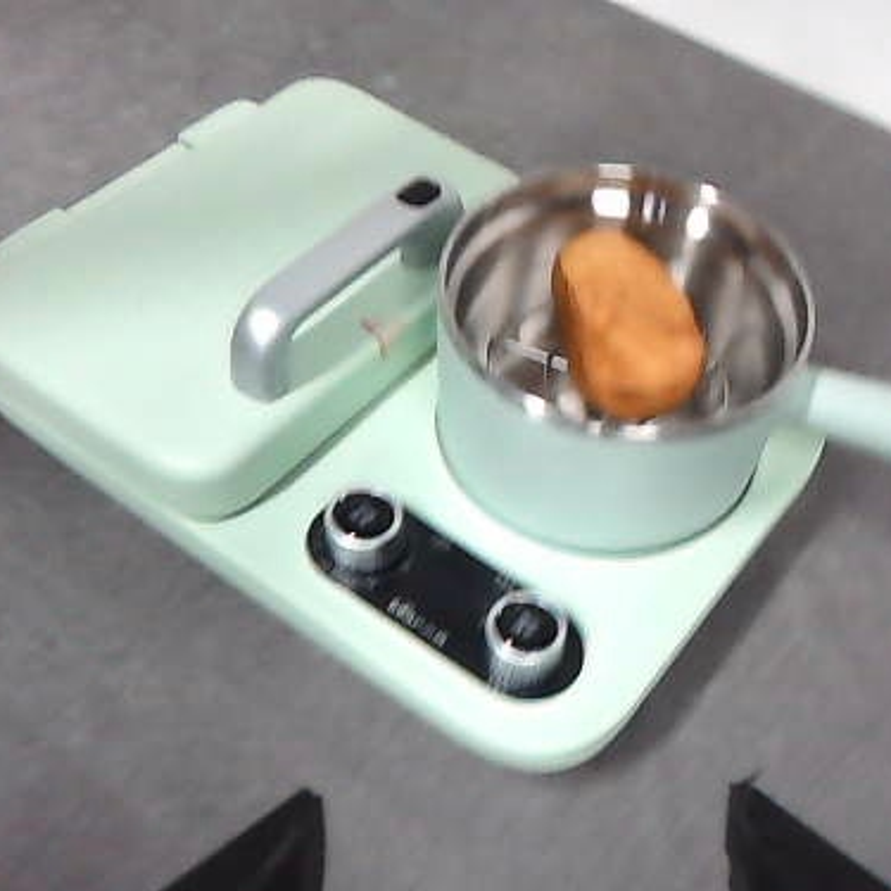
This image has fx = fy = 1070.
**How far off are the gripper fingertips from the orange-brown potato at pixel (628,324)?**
It's 34.0 cm.

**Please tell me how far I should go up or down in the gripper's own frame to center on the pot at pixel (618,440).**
Shift 2.9 cm down.

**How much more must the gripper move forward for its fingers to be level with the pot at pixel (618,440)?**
Roughly 28.9 cm.

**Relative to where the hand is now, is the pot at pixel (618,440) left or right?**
Right, judging by the image.

